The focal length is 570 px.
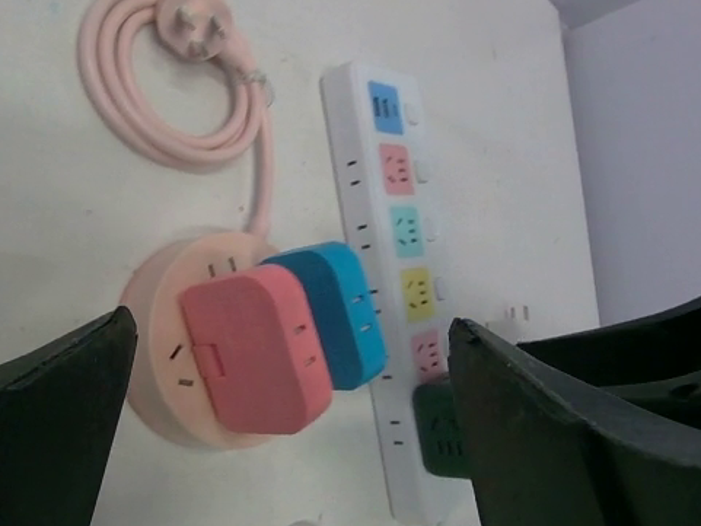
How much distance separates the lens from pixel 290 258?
0.797 feet

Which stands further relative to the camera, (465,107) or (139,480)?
(465,107)

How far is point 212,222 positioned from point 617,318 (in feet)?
2.319

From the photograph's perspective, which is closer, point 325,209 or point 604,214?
point 325,209

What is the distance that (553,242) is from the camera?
67.2 cm

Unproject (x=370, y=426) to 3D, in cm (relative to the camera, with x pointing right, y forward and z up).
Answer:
(1.3, 36.8, -10.5)

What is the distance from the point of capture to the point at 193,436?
0.769 feet

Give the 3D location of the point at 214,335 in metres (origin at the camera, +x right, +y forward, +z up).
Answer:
(-0.054, 0.225, -0.029)

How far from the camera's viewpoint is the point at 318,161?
0.367m

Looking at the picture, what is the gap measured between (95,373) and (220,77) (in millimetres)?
229

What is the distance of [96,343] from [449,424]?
0.255 meters

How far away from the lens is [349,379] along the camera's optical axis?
9.55 inches

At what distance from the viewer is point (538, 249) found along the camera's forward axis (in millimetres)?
634

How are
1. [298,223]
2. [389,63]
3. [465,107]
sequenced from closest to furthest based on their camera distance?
[298,223] → [389,63] → [465,107]

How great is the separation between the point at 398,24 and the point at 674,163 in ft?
1.707

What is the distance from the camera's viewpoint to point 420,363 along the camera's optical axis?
369mm

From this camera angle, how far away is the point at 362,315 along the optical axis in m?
0.240

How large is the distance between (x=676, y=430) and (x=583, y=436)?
0.015 m

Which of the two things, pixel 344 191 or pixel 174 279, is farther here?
pixel 344 191

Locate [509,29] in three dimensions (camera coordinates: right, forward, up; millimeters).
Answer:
(185, 675, 272)

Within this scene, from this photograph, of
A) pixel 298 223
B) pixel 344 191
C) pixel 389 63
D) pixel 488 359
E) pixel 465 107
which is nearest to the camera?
pixel 488 359

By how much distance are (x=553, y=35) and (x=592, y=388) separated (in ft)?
2.666

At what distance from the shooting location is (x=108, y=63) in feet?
0.826
